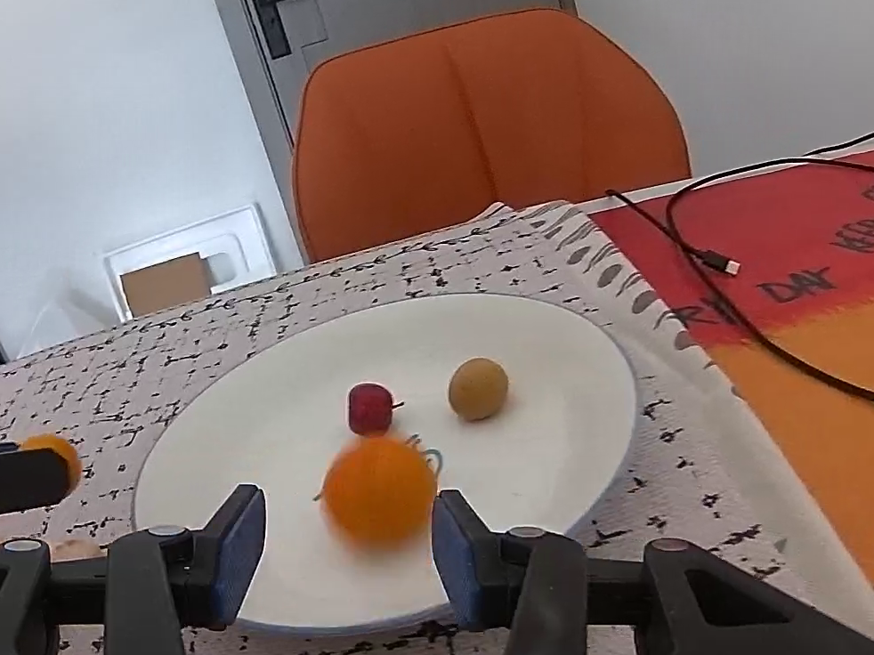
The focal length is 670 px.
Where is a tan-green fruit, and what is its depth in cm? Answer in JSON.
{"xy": [477, 387], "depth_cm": 27.8}
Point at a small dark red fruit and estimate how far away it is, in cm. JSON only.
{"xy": [368, 407], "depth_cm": 29.2}
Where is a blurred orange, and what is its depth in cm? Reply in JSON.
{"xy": [377, 490], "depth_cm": 23.0}
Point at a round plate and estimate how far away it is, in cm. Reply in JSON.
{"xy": [547, 323], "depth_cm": 28.7}
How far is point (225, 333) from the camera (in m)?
0.467
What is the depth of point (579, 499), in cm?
19.3
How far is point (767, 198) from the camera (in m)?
0.414
